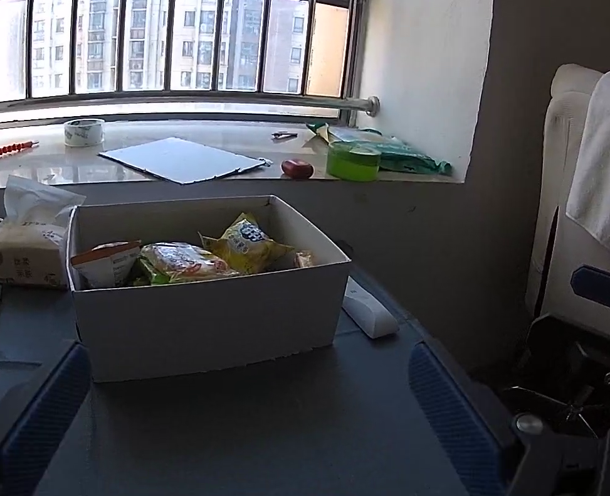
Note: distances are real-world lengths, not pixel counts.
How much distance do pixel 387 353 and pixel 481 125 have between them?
56.8 cm

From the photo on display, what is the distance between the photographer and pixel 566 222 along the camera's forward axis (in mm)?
666

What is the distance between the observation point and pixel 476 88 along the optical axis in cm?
74.3

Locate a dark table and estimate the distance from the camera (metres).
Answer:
[247,474], 0.294 metres

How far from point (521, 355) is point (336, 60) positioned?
126.5cm

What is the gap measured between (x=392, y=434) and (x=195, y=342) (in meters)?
0.224

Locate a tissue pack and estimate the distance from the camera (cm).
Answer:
(28, 245), 42.1 cm

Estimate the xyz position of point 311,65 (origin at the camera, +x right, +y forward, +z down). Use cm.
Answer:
(3.2, 105.4, -53.6)

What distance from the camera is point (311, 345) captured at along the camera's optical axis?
452mm

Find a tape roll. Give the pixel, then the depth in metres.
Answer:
[84,132], 0.708 metres

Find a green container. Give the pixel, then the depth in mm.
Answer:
[352,161], 679 mm

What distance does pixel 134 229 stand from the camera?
48.7cm

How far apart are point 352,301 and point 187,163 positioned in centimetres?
36.9

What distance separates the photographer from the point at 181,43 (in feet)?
2.826

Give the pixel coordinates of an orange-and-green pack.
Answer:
(185, 264)

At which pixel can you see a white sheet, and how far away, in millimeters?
[185,161], 660 millimeters

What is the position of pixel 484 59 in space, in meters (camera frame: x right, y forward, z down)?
(0.404, 0.699, -0.396)

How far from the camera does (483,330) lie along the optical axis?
3.736ft

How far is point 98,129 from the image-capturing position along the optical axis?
730 mm

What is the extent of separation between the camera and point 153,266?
15.71 inches

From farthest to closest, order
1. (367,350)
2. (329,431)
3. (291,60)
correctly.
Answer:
1. (291,60)
2. (367,350)
3. (329,431)

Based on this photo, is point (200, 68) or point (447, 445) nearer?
point (447, 445)

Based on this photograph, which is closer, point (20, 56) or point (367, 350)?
point (367, 350)
